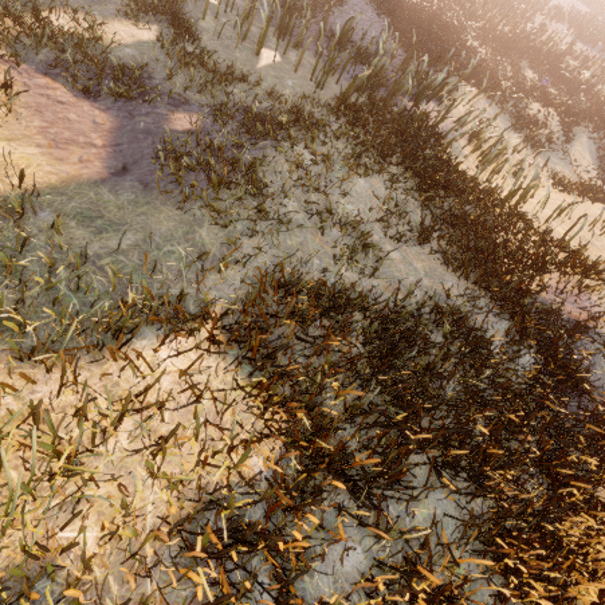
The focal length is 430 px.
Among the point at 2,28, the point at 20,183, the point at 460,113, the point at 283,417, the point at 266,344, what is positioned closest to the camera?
the point at 283,417

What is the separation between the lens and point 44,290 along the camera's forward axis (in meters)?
4.05

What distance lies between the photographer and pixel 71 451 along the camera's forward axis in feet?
10.8

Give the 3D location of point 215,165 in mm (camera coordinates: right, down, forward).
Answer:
(-1331, -2115, 6403)

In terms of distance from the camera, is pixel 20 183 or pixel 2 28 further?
pixel 2 28

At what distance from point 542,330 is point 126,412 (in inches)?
279

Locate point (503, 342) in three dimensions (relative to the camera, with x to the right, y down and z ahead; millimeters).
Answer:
(3342, 633, 7198)

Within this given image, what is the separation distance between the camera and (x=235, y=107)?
291 inches

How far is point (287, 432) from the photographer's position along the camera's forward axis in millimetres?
3955

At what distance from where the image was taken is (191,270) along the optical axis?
489 centimetres

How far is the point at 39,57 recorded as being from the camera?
21.8ft

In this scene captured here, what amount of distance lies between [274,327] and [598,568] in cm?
486

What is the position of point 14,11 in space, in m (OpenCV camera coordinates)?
(-4.90, -4.96, 6.88)

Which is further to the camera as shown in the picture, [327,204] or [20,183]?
[327,204]

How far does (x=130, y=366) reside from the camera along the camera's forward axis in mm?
3646

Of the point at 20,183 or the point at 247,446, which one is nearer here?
the point at 247,446

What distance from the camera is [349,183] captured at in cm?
786

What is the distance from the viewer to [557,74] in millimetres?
23631

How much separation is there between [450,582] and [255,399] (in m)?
2.32

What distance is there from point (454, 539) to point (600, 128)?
20.2 meters

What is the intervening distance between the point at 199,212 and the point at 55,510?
143 inches

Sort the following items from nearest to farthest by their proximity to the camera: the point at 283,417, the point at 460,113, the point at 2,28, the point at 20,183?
the point at 283,417, the point at 20,183, the point at 2,28, the point at 460,113

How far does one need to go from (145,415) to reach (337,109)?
8.02 meters
